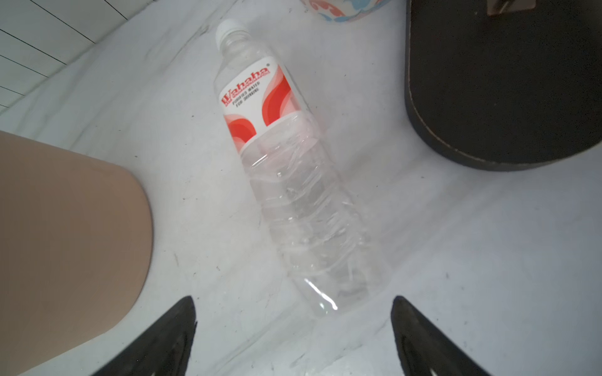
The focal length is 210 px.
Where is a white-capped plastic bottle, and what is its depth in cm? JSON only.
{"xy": [249, 69], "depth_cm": 15.3}
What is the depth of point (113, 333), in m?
0.23
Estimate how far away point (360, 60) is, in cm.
18.8
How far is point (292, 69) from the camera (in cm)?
20.8
